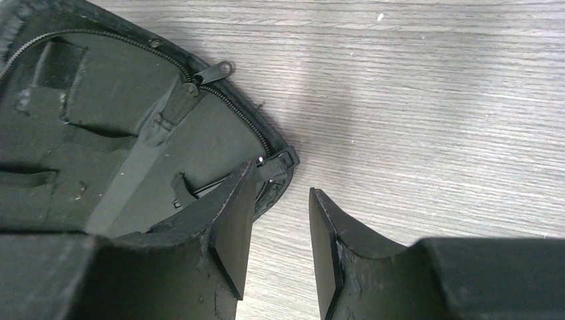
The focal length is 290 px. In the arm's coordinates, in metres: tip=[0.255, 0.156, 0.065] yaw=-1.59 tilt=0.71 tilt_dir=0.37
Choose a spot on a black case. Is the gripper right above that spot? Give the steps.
Black case: pixel (130, 126)
Where the gripper would land: (303, 168)
Error right in the image ≈ -0.119 m
Error up in the image ≈ 0.027 m
Image right, in the arm's axes = (cos(yaw), sin(yaw)) = (cos(-1.59), sin(-1.59)) = (-0.019, -1.000)
Image up, in the arm's axes = (-sin(yaw), cos(yaw)) = (1.000, -0.019)
Move = error right · image right + error up · image up = -0.119 · (-0.019, -1.000) + 0.027 · (1.000, -0.019) = (0.029, 0.118) m
Target = tip + move = (0.255, 0.156) + (0.029, 0.118) = (0.284, 0.274) m
Distance to move = √(0.029² + 0.118²) = 0.122 m
Lined up (within 0.02 m)? 0.122 ≥ 0.02, so no
